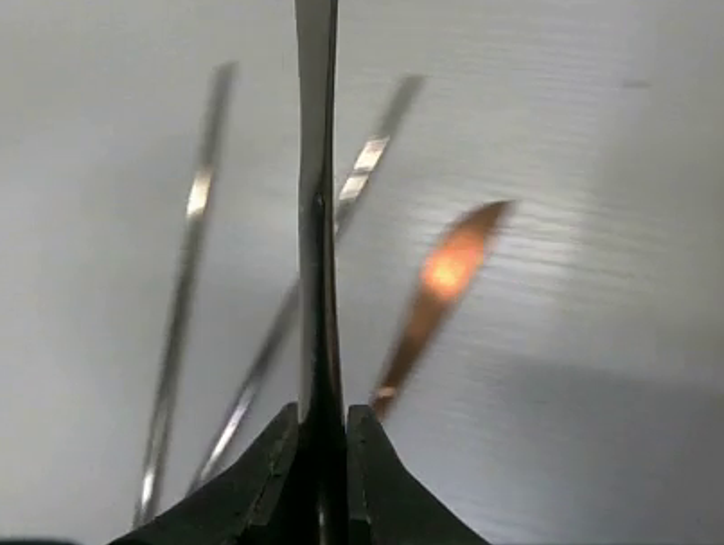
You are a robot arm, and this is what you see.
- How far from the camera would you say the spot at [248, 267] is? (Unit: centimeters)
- It's 26.4cm away.
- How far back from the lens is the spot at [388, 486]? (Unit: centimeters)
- Estimated at 9.6cm.
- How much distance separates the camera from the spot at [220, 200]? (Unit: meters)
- About 0.268m from the camera.
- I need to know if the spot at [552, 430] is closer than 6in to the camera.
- no
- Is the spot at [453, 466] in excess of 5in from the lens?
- yes
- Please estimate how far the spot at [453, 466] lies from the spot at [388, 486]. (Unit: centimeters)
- approx 14.5cm
